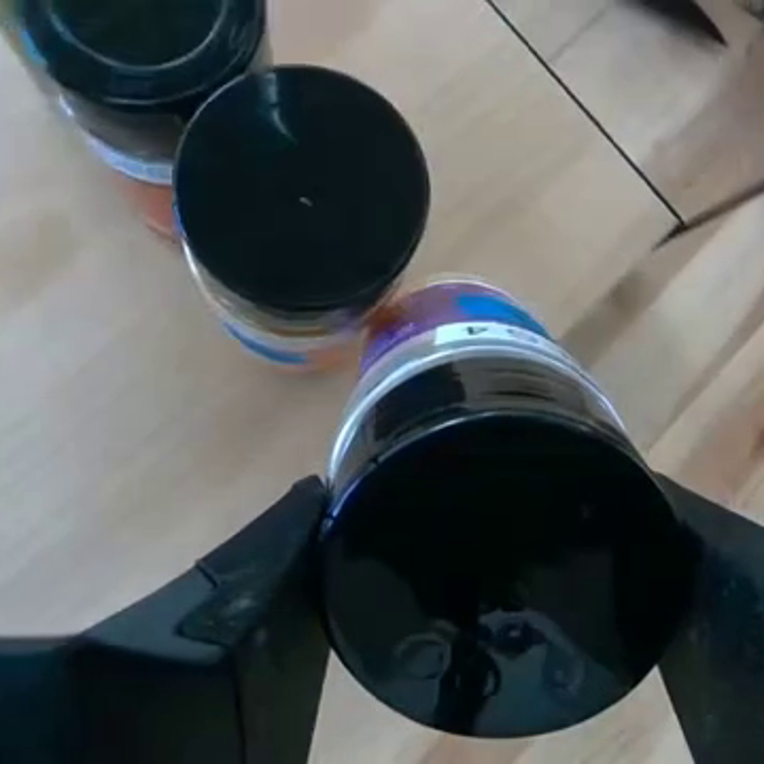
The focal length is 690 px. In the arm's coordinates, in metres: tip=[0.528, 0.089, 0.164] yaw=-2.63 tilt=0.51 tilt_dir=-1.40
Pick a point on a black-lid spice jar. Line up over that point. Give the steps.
Black-lid spice jar: pixel (478, 478)
Where the gripper would land: (478, 507)
Offset right in the picture ≈ -0.008 m
Offset up in the picture ≈ 0.004 m
Picture right, in the arm's axes = (cos(yaw), sin(yaw)) = (cos(-2.63), sin(-2.63)) = (-0.872, -0.490)
Picture up, in the arm's axes = (-sin(yaw), cos(yaw)) = (0.490, -0.872)
Move = offset right × picture right + offset up × picture up = -0.008 × (-0.872, -0.490) + 0.004 × (0.490, -0.872) = (0.009, 0.000) m
Goal = tip + move = (0.528, 0.089) + (0.009, 0.000) = (0.537, 0.089) m
Length of the move = √(0.009² + 0.000²) = 0.009 m
Already lined up (within 0.02 m)? 0.009 < 0.02, so yes
